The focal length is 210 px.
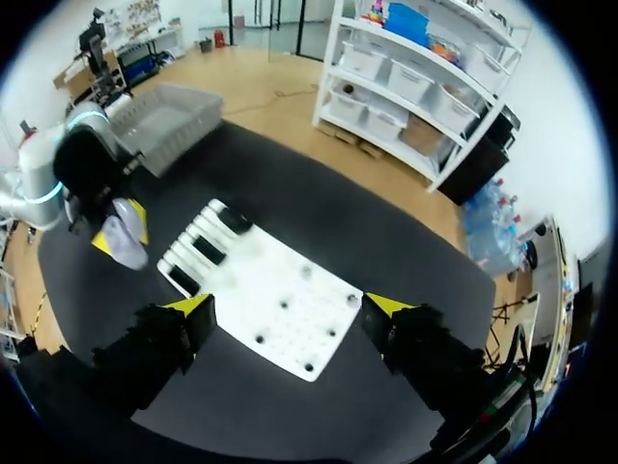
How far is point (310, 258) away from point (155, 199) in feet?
1.032

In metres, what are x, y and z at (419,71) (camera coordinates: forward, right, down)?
(0.842, 0.787, -0.990)

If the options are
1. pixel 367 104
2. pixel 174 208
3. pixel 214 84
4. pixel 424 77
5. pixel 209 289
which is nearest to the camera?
pixel 209 289

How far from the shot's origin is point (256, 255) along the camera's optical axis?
301 mm

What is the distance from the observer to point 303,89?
6.427 ft

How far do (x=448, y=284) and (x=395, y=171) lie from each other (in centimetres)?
139.7

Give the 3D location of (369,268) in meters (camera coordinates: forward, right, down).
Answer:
(0.317, 0.120, 0.070)

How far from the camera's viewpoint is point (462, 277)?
323mm

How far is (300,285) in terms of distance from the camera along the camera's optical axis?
28.8cm

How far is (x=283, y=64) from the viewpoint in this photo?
7.621 ft

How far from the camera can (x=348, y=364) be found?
0.804 feet

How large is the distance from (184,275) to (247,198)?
16.9cm

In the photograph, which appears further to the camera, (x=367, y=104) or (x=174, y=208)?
(x=367, y=104)

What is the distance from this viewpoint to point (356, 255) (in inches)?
12.82

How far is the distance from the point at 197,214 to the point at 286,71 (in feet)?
9.147

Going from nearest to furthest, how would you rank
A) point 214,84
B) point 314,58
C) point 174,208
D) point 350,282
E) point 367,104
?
point 350,282, point 174,208, point 367,104, point 214,84, point 314,58

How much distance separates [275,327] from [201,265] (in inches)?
5.64

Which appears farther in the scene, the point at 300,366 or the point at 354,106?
the point at 354,106

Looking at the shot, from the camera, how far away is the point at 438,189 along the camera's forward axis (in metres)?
1.472

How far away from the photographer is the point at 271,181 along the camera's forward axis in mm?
374

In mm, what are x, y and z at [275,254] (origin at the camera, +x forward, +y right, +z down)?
(306, -32, 44)

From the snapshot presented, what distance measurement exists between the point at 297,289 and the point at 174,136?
0.371 metres
